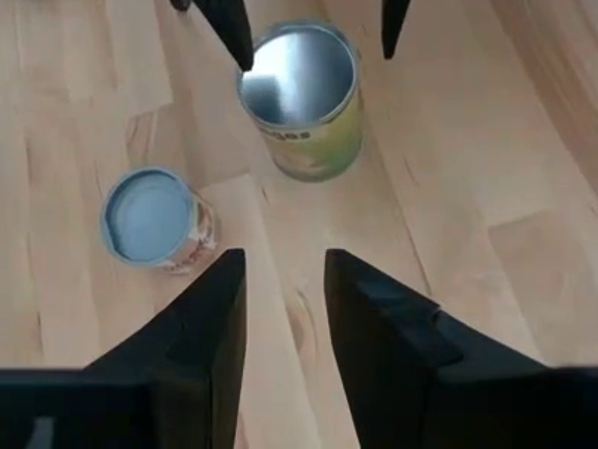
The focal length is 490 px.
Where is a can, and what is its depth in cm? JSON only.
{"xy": [297, 90], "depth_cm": 25.5}
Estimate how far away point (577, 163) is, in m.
0.303
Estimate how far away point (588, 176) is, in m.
0.300
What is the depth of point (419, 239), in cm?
31.3
